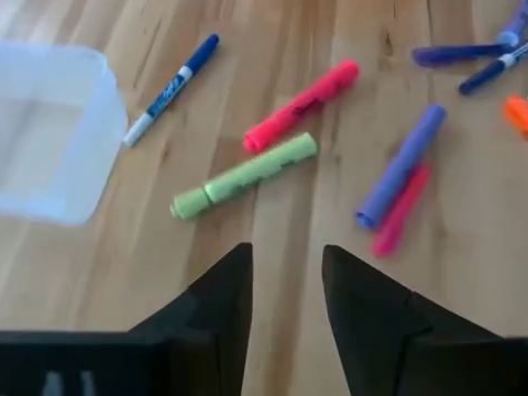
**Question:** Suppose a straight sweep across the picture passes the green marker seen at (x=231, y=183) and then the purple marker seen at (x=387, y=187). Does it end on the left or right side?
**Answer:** Right

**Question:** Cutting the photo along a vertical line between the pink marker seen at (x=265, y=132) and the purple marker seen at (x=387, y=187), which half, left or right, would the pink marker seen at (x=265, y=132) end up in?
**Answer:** Left

